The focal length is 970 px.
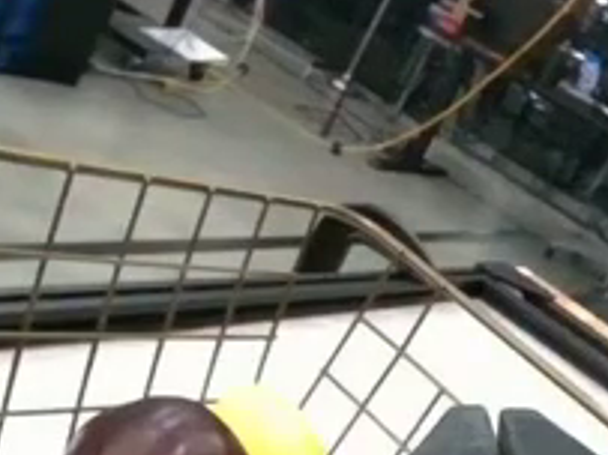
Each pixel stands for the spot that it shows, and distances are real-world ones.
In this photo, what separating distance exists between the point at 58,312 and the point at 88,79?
396.6 cm

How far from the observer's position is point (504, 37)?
4.94m

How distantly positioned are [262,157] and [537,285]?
3604mm

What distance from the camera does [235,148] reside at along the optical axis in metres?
4.41

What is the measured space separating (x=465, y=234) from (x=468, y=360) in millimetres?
4014

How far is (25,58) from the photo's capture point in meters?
3.93

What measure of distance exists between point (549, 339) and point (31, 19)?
11.153ft

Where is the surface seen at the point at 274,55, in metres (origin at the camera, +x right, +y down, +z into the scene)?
(-0.146, -0.930, 5.396)

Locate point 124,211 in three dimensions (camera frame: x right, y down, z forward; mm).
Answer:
(-568, -48, 3214)

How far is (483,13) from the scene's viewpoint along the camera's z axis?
4.97m

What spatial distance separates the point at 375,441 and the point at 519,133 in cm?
462.0

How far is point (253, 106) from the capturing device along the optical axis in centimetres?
519.4

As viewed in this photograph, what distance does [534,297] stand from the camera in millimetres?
869

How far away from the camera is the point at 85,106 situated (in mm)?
4012

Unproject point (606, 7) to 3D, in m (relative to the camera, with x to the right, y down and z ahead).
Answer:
(1.503, -1.088, 4.740)

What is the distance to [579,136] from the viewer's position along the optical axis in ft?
15.87

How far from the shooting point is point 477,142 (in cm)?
504.5
